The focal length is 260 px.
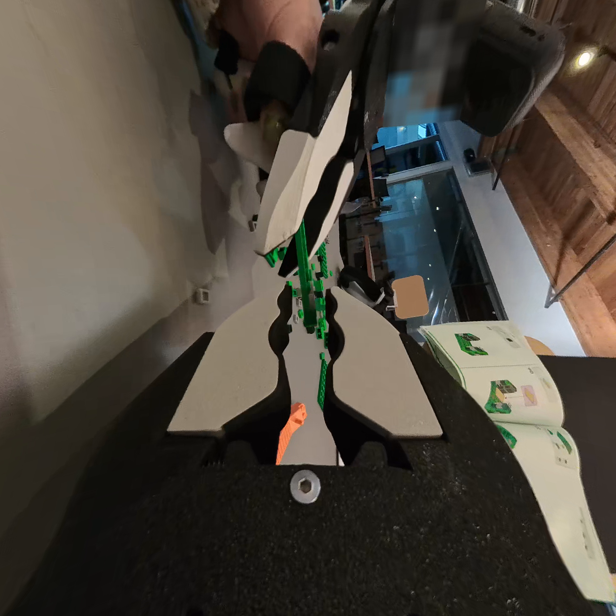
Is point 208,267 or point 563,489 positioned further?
point 563,489

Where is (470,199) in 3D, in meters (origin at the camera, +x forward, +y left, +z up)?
(4.742, -2.982, 1.987)

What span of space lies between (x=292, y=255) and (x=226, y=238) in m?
0.05

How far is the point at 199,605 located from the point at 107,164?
5.16 inches

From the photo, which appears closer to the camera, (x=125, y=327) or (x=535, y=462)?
(x=125, y=327)

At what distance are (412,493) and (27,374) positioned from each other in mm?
100

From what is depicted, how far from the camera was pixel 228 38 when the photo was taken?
15.8cm

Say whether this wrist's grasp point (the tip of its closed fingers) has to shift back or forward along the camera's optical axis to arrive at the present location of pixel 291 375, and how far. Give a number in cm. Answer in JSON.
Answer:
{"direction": "forward", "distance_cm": 10.7}

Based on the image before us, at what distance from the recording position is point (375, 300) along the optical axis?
0.56m

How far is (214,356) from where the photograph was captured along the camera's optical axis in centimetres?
8.3

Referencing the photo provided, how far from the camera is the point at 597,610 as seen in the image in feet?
4.41

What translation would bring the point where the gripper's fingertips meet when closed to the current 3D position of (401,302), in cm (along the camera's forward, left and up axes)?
(184.1, -71.8, 3.1)

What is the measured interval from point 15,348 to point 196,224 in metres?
0.10

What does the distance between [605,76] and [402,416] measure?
200.64 inches

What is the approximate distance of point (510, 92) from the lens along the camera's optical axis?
0.430ft

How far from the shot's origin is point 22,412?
6.9cm

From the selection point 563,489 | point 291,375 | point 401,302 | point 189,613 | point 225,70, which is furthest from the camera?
point 401,302

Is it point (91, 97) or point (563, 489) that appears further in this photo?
point (563, 489)

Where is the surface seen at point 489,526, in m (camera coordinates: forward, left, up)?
(0.046, -0.032, -0.039)

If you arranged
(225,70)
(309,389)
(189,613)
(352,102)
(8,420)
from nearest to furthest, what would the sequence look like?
(189,613)
(8,420)
(352,102)
(225,70)
(309,389)

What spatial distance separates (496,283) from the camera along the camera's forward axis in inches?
154.14

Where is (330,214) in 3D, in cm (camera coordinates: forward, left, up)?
(17.1, -1.5, 6.2)

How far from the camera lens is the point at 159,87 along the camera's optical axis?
13.0cm

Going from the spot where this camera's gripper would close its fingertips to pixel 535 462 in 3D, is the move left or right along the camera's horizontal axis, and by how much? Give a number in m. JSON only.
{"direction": "right", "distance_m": 0.313}

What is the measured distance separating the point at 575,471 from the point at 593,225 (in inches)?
179.28

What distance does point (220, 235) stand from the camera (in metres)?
0.17

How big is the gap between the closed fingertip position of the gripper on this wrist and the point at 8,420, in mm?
115
